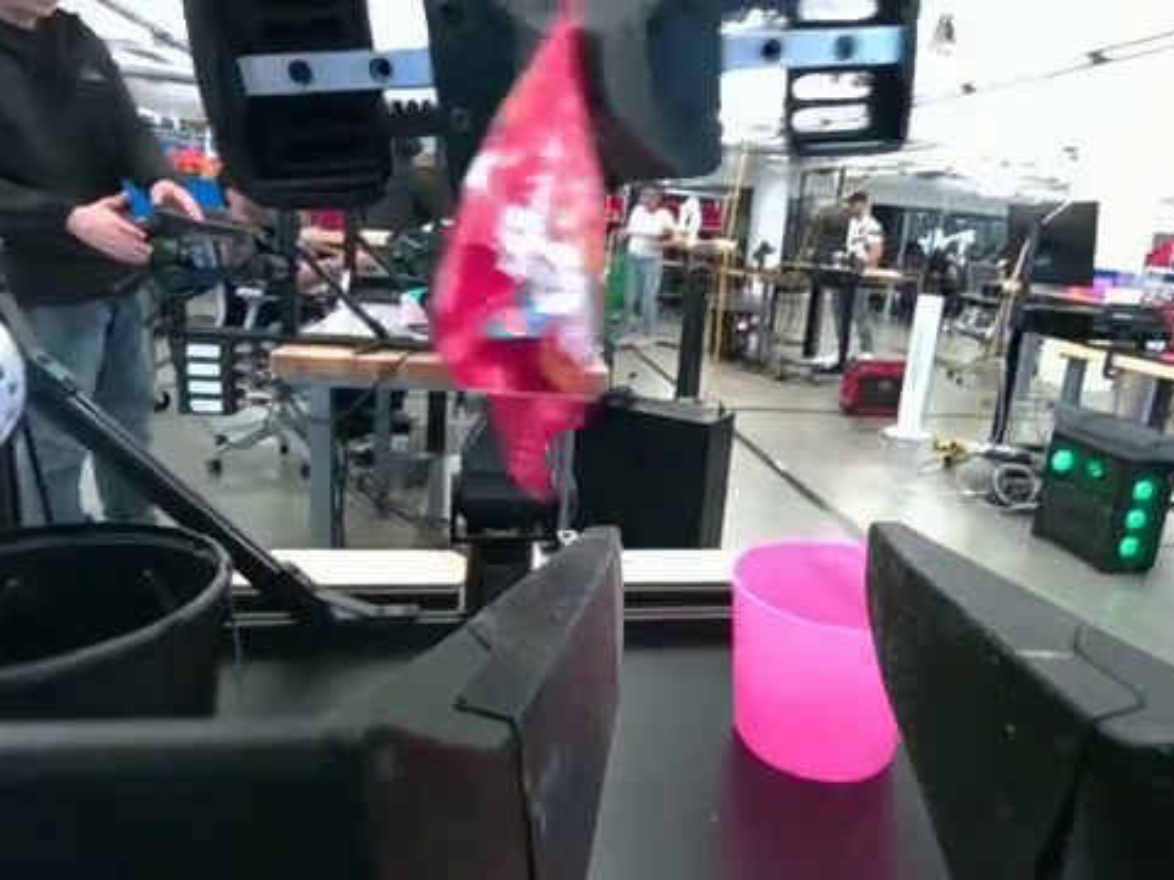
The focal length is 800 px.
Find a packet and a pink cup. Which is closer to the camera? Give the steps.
Packet: at (522, 245), depth ≈ 10.8 cm
Pink cup: at (810, 661), depth ≈ 48.5 cm
Depths: 10.8 < 48.5
Answer: packet
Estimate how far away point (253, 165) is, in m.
0.204
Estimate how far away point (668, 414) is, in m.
2.953
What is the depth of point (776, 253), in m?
5.690
